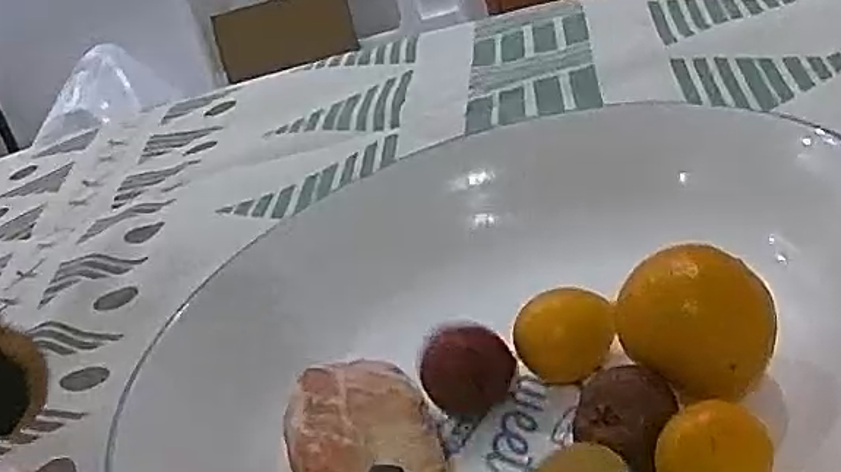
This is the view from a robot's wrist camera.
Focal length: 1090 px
Is the right half of the image free of the similar fruit at pixel (692, 307)?
=> No.
Drag the similar fruit at pixel (692, 307) horizontally toward the nearest side edge of the frame. Which of its sides is at the back, right or left?
=> Left.
